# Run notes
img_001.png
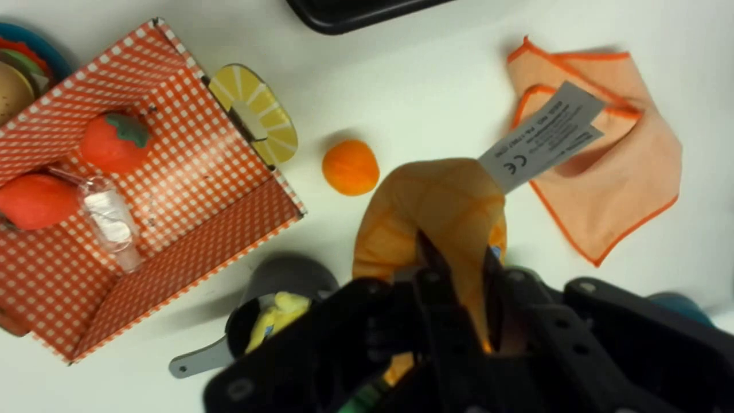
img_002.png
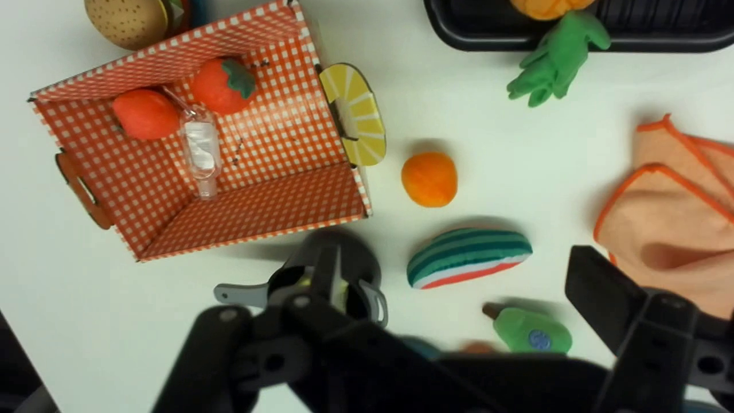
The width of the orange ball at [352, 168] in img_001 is 53 millimetres.
